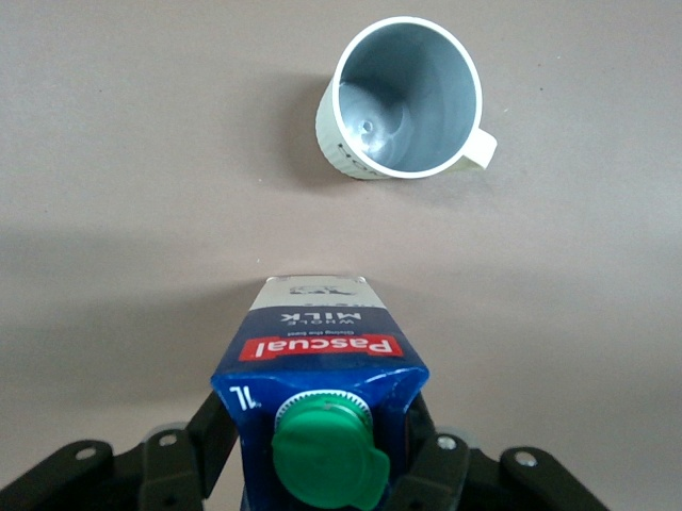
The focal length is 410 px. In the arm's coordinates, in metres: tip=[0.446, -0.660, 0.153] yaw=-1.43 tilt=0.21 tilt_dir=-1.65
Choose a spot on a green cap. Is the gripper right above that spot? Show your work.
Green cap: at (324, 449)
Going straight down, the gripper lands at: (318, 416)
Offset right in the picture ≈ -0.005 m
Offset up in the picture ≈ 0.017 m (as if seen from straight overhead; perspective puts the point's pixel below the landing spot)
Picture right, in the arm's axes = (cos(yaw), sin(yaw)) = (cos(-1.43), sin(-1.43)) = (0.140, -0.990)
Picture up, in the arm's axes = (-sin(yaw), cos(yaw)) = (0.990, 0.140)
Move = offset right × picture right + offset up × picture up = -0.005 × (0.140, -0.990) + 0.017 × (0.990, 0.140) = (0.016, 0.007) m
New position = tip + move = (0.446, -0.660) + (0.016, 0.007) = (0.462, -0.653) m
Length of the move = √(0.016² + 0.007²) = 0.017 m
Lined up (within 0.02 m)? 0.017 < 0.02, so yes
